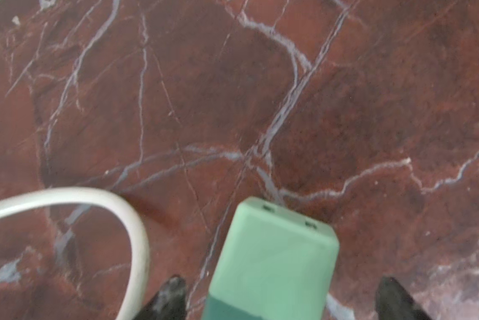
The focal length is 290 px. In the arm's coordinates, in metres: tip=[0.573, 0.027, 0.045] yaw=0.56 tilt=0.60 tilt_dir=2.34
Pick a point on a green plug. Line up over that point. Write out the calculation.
Green plug: at (269, 285)
Going straight down, the gripper lands at: (276, 282)
Error right in the image ≈ -0.002 m
Error up in the image ≈ -0.001 m
Image right, in the arm's axes = (cos(yaw), sin(yaw)) = (cos(0.56), sin(0.56)) = (0.847, 0.531)
Image up, in the arm's axes = (-sin(yaw), cos(yaw)) = (-0.531, 0.847)
Move = error right · image right + error up · image up = -0.002 · (0.847, 0.531) + (-0.001) · (-0.531, 0.847) = (-0.001, -0.002) m
Goal = tip + move = (0.573, 0.027) + (-0.001, -0.002) = (0.572, 0.025) m
Distance to move = √((-0.001)² + (-0.002)²) = 0.002 m
Lined up before the move (within 0.02 m)? 0.002 < 0.02, so yes
